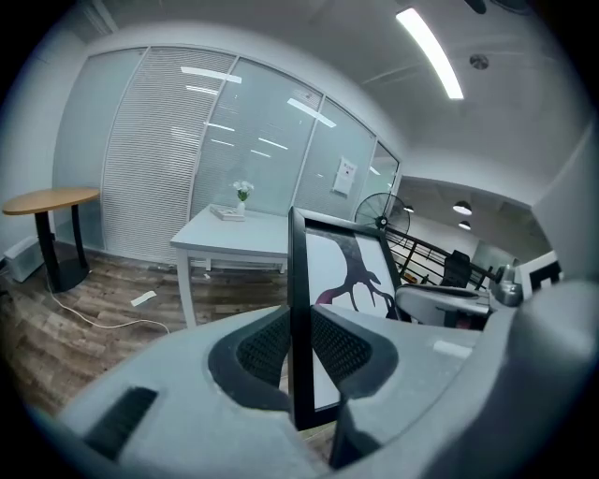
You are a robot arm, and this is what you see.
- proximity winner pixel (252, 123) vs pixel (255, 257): pixel (255, 257)
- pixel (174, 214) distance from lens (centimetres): 114
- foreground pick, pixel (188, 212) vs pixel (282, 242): pixel (282, 242)
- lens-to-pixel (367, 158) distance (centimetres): 195
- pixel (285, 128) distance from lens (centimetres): 131
